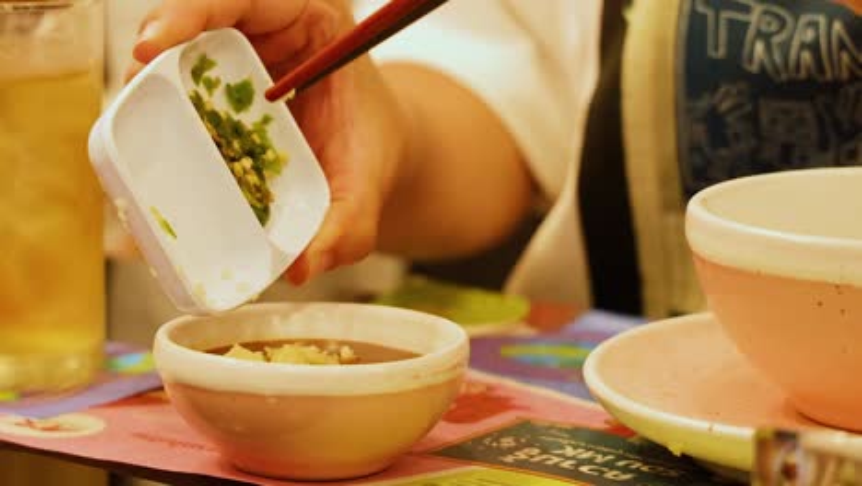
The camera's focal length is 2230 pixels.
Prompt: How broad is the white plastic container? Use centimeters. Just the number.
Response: 7

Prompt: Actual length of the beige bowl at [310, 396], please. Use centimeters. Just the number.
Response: 10

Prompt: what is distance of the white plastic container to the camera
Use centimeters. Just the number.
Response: 79

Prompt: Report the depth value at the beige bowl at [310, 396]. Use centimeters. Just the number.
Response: 73

